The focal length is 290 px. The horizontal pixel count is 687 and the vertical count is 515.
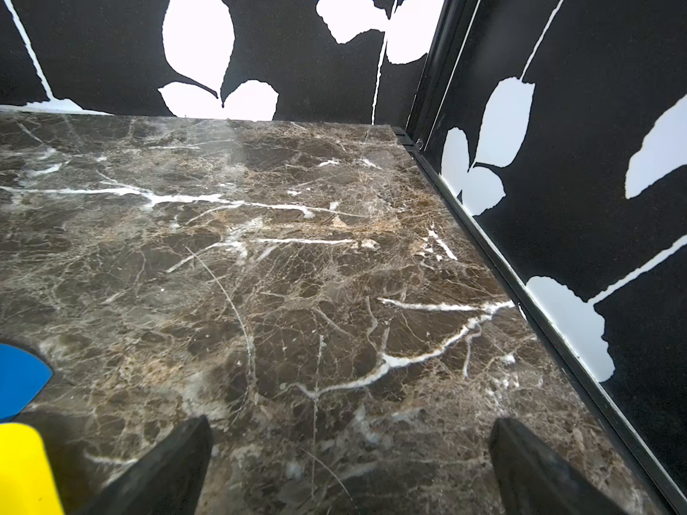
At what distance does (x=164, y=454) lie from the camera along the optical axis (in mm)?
74

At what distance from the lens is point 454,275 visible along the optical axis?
253mm

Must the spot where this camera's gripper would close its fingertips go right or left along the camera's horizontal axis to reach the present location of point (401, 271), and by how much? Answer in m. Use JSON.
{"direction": "right", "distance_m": 0.048}

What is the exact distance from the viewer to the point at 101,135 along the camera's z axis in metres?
0.302

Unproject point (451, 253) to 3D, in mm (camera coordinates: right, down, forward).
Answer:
(102, -3, 271)

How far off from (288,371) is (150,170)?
23.0 cm

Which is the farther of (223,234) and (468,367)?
(223,234)

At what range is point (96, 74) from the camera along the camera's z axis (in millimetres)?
333

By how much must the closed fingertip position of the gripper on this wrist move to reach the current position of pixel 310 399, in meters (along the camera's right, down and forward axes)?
(-0.021, 0.026, 0.075)

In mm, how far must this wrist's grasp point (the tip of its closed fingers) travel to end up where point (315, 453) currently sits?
76

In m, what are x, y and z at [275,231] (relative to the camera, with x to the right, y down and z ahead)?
(-0.059, -0.021, 0.253)

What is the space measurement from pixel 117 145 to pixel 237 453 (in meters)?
0.302

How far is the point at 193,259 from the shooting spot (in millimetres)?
221

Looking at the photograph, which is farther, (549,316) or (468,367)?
(549,316)

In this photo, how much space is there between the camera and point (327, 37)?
36.8cm

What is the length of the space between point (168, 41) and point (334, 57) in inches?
7.57

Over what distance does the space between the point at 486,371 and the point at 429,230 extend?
0.134 m

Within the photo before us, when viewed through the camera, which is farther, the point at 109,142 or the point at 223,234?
the point at 109,142

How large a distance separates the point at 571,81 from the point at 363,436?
1.099 ft

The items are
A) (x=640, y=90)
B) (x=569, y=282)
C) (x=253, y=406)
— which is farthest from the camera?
(x=569, y=282)

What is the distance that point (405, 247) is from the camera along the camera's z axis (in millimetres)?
266

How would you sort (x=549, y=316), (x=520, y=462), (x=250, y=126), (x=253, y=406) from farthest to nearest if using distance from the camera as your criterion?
(x=250, y=126)
(x=549, y=316)
(x=253, y=406)
(x=520, y=462)

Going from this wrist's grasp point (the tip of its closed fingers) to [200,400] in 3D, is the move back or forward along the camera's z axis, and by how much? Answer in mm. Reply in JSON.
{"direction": "forward", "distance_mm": 66}

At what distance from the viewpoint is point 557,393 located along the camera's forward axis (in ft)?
0.643

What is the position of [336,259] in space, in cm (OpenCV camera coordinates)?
(-0.5, 0.2, 24.3)

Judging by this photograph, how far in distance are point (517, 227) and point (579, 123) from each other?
0.108 metres

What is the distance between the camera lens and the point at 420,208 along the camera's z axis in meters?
0.309
